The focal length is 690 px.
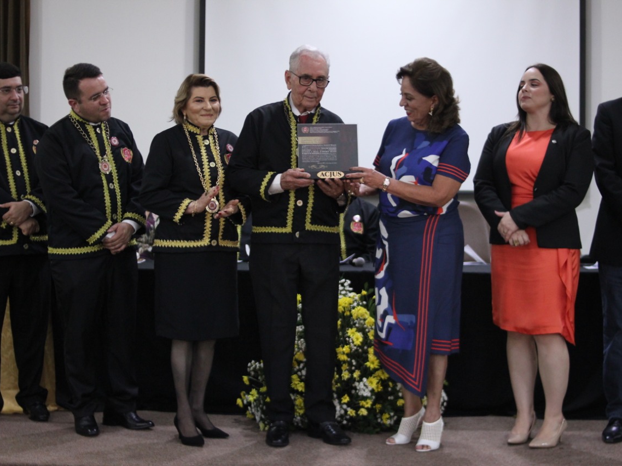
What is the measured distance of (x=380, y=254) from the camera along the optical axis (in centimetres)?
310

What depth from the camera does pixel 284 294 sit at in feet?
9.95

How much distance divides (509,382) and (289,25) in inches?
133

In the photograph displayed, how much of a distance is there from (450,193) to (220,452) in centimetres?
147

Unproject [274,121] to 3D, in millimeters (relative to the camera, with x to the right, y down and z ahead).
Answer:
(-160, -496, 3062)

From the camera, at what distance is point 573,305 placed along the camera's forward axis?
3.06 meters

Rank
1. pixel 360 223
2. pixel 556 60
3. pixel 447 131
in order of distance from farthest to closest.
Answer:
1. pixel 556 60
2. pixel 360 223
3. pixel 447 131

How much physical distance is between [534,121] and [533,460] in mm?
1470

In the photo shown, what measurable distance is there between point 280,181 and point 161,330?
856 mm

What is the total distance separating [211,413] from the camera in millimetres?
3789

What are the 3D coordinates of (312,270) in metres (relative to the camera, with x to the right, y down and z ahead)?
(0.00, 0.16, 3.02)

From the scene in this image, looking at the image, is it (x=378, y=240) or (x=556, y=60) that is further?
(x=556, y=60)

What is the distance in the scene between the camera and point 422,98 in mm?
2912

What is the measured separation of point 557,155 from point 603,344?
4.00ft

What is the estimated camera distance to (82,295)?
3.22m

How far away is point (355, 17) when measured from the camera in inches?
221

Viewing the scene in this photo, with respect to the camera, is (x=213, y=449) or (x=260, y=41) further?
(x=260, y=41)

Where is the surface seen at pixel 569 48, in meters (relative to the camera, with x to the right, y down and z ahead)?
(2.05, -1.46, 5.53)

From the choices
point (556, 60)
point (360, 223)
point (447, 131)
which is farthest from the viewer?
point (556, 60)

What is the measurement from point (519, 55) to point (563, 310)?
10.2ft

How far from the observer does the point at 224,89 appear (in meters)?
5.70

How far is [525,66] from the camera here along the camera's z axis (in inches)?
220

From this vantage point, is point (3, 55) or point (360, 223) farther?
point (3, 55)
